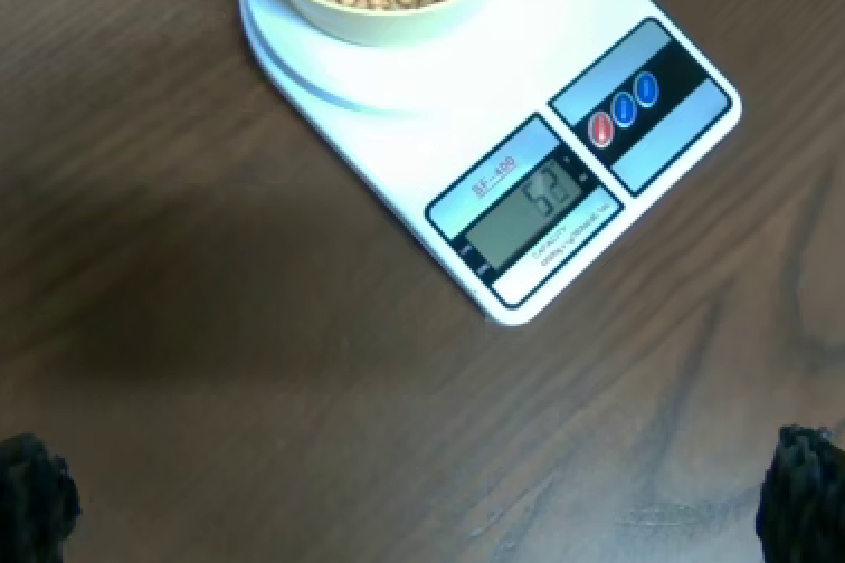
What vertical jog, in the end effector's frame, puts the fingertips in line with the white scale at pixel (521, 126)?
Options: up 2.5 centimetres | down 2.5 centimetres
down 2.5 centimetres
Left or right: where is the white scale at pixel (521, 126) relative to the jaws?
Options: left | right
right
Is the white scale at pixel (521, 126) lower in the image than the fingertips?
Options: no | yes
no
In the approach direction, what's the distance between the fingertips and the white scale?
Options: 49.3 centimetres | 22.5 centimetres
22.5 centimetres
